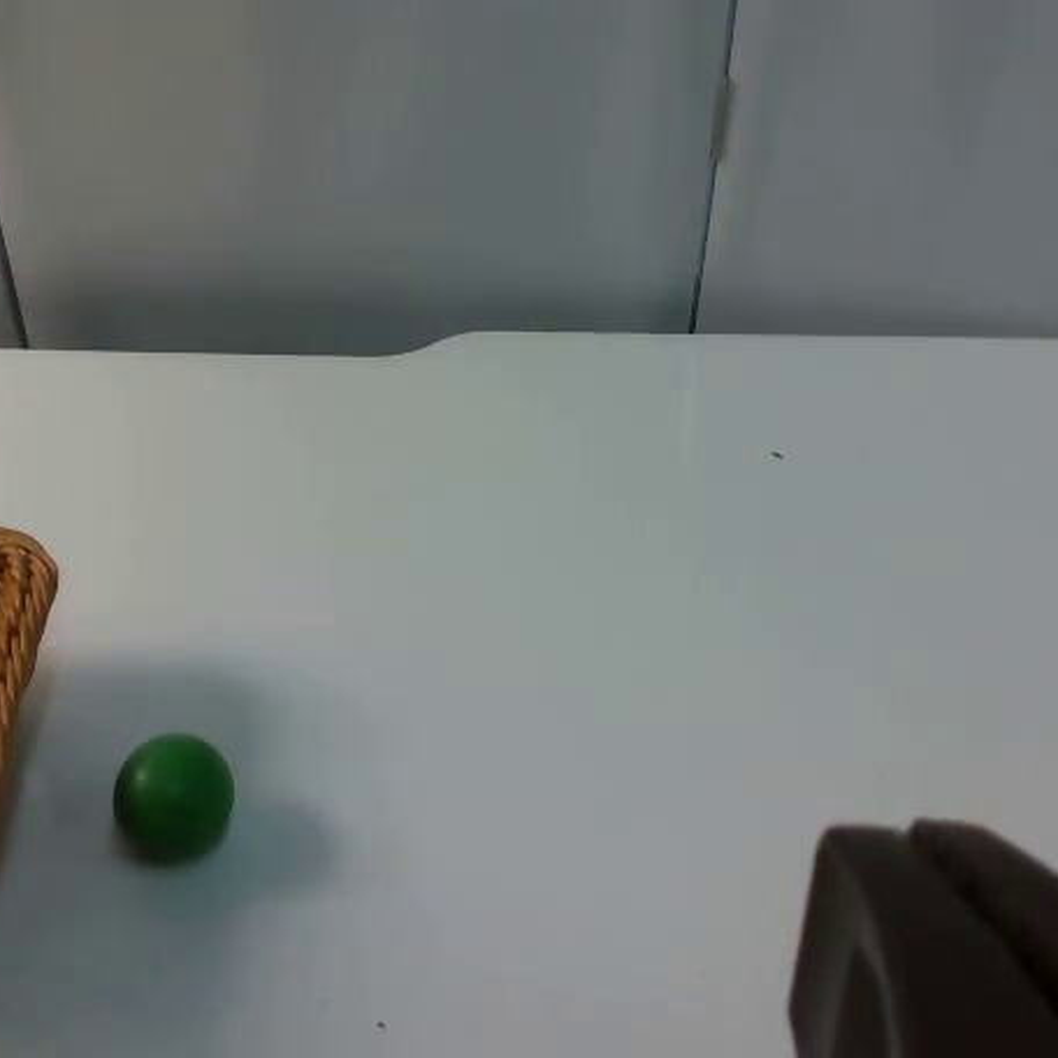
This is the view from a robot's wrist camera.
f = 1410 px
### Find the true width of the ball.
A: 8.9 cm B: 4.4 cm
B

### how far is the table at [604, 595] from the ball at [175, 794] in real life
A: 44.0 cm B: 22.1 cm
B

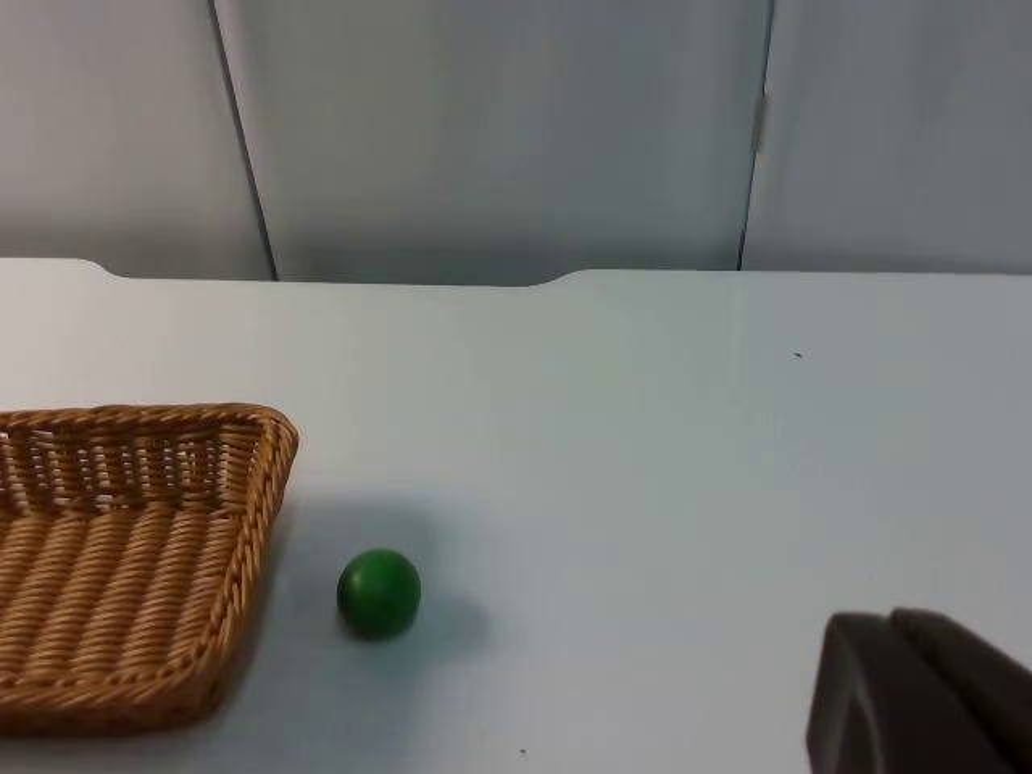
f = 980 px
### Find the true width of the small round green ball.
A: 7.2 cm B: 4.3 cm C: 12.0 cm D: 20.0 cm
B

